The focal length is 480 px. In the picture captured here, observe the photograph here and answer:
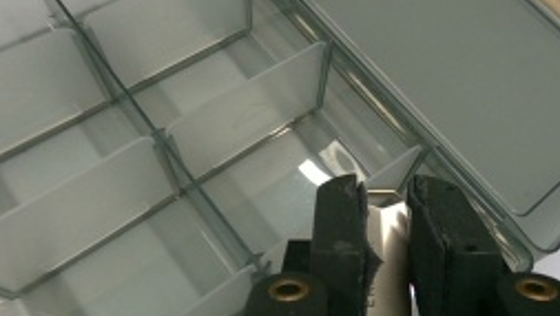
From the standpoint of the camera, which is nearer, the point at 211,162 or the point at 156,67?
the point at 211,162

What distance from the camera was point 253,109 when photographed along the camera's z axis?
16.7 cm

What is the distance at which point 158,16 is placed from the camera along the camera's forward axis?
182 millimetres

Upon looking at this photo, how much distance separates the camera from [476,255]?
0.068 metres

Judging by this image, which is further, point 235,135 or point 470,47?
point 470,47

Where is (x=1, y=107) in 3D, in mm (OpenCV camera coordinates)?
(-89, -16, 170)

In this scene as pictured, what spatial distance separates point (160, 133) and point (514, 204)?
4.94 inches

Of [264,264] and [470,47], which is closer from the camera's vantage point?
[264,264]

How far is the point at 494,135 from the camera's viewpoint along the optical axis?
0.187 m

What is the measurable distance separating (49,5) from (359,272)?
0.178 meters

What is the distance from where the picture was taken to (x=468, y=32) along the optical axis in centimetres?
21.5

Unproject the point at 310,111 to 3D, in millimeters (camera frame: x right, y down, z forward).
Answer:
(13, -19, 197)

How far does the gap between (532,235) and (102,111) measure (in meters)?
0.163

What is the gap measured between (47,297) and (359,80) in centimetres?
12.7

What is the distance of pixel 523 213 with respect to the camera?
0.541ft

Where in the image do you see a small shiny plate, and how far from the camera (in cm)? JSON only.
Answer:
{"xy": [386, 275], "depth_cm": 8.7}

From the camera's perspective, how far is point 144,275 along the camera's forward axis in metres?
0.168

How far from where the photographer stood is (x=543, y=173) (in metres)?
0.178
